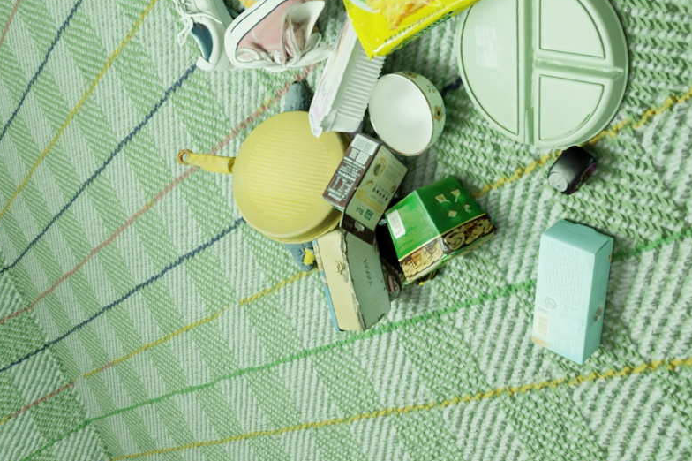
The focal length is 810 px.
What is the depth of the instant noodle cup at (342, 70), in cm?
108.9
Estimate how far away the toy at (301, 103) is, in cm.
130.9
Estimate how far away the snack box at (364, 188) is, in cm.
111.6
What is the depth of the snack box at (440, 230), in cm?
110.7
